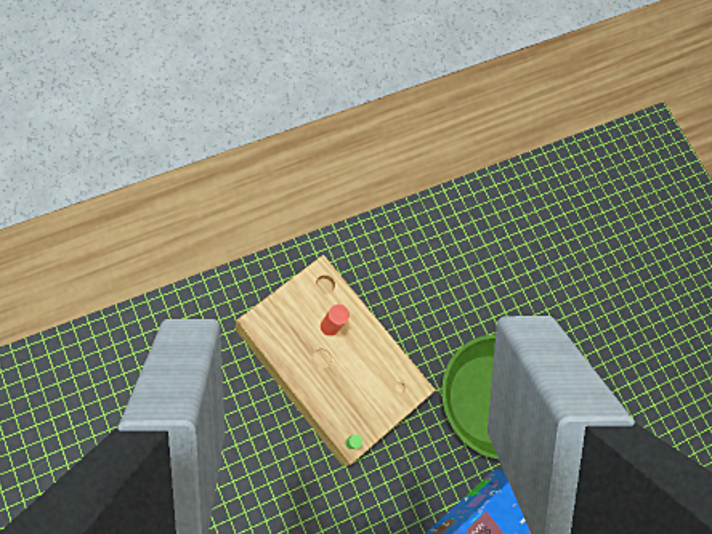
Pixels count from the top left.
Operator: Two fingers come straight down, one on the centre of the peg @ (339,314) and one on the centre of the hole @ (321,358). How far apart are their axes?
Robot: 0.022 metres
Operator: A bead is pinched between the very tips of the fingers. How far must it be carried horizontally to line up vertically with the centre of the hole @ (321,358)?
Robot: 0.075 metres
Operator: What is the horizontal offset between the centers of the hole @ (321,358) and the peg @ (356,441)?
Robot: 0.056 metres
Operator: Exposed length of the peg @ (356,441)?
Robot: 0.014 metres
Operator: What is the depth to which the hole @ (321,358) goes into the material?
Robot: 0.003 metres
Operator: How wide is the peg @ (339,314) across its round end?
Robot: 0.013 metres
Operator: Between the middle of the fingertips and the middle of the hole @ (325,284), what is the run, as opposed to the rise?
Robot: 0.120 metres
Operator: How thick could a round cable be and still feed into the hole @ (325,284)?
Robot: 0.013 metres
